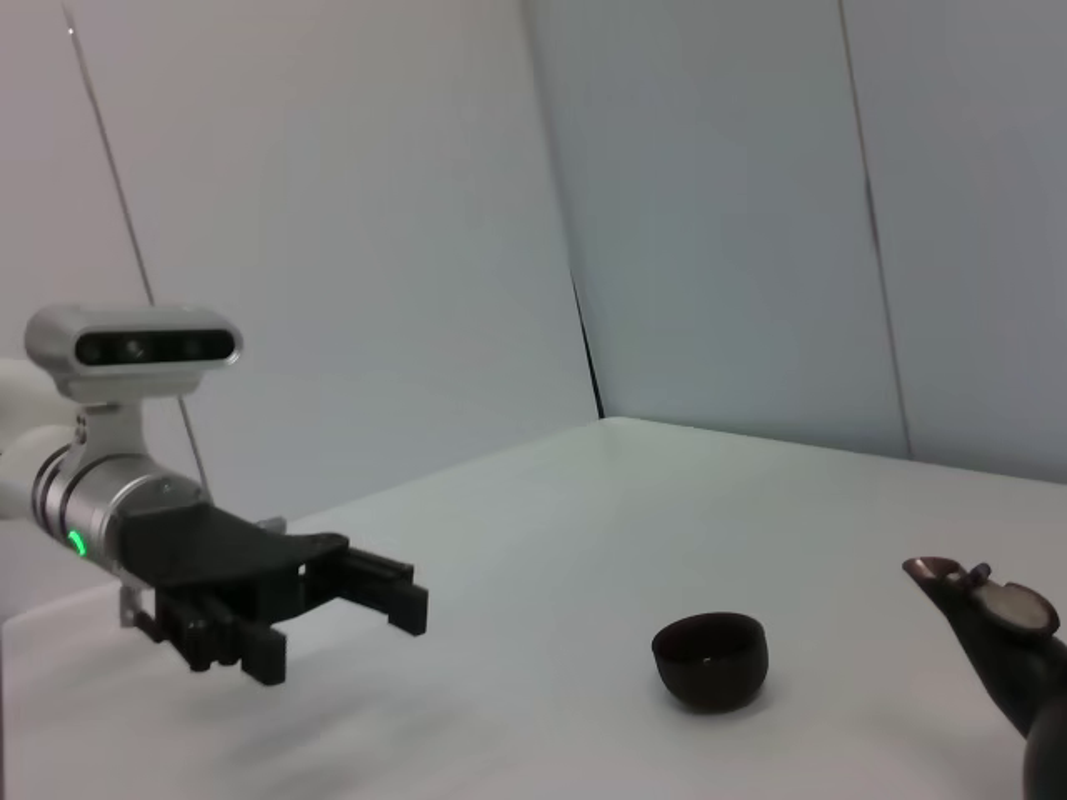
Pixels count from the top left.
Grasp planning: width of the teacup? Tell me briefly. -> The physical width of the teacup comes out to 49 mm.
